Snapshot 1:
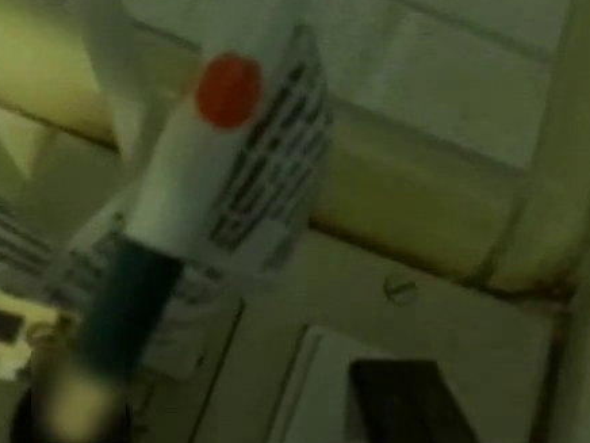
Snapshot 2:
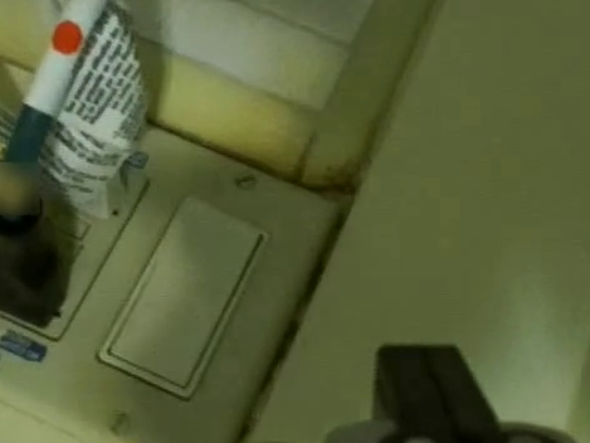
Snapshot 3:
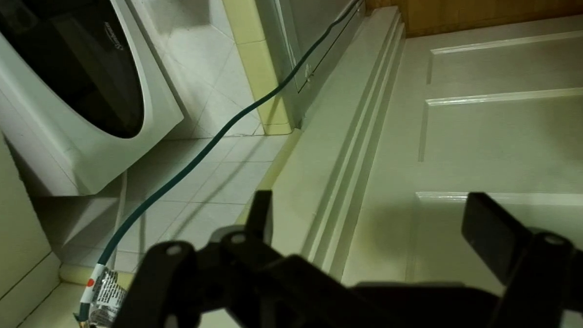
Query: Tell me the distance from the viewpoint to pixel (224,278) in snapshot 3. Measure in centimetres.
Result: 11.4
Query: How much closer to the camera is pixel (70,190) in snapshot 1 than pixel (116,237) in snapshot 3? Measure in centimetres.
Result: 18.8
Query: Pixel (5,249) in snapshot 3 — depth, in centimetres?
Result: 44.8
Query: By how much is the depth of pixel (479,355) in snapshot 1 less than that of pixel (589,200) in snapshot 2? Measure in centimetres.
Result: 12.7
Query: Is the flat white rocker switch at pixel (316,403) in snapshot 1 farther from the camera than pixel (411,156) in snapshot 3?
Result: No.
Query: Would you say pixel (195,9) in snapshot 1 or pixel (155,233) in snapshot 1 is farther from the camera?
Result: pixel (195,9) in snapshot 1
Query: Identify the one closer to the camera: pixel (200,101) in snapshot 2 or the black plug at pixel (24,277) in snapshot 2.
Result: black plug at pixel (24,277) in snapshot 2
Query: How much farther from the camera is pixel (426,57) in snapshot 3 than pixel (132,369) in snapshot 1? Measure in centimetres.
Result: 103.2
